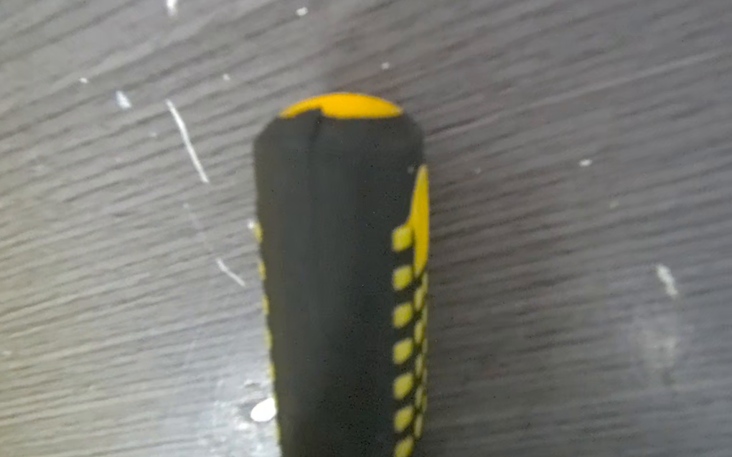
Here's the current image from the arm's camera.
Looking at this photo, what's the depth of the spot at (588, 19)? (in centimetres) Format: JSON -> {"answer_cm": 7.2}
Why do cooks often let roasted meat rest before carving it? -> Resting helps the meat hold on to its juices when it is cut.
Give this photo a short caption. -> Black and yellow handle on wood-grain surface
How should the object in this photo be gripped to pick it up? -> Firmly around the thick handle
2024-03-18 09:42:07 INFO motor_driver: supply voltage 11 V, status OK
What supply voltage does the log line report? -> The log line reports a supply voltage of 11 V.
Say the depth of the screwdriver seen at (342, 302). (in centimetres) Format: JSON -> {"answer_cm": 6.9}
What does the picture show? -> It shows a slightly blurry view of a black tool-like handle with yellow markings, lying on a dark, scuffed wood-grain surface.
